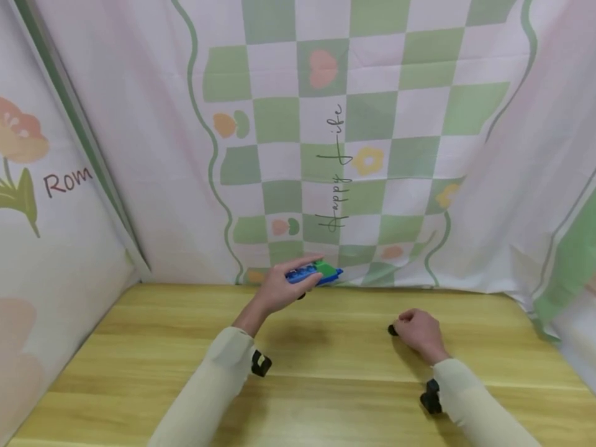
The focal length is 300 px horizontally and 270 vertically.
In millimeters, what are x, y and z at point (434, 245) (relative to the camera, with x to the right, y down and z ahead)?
(320, 59, 724)

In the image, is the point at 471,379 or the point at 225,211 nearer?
the point at 471,379

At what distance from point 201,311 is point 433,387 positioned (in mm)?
509

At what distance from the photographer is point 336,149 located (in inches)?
21.47

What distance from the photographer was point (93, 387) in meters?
0.554

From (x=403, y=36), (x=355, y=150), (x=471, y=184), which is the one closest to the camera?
(x=403, y=36)

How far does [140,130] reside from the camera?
0.543 m

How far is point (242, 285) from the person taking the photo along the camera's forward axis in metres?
0.830

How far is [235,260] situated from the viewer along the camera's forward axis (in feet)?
2.461

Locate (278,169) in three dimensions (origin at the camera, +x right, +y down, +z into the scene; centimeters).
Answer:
(-3.9, -11.9, 58.6)

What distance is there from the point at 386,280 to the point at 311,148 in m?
0.428

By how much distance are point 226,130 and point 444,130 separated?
1.254 feet

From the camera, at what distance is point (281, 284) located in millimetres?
484

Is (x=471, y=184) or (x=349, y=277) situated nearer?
(x=471, y=184)

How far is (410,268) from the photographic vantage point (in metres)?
0.751

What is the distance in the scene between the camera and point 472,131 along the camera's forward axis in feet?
1.708

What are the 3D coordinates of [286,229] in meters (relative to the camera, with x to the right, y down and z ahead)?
(-0.028, 0.015, 0.688)

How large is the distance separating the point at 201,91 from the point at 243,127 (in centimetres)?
9.3

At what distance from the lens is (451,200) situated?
2.002ft

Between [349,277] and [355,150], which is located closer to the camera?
[355,150]

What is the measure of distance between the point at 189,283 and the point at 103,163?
0.418 m

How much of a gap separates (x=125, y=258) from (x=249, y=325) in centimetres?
47.9

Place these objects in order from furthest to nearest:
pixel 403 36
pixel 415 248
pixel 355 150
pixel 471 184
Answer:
pixel 415 248 → pixel 471 184 → pixel 355 150 → pixel 403 36
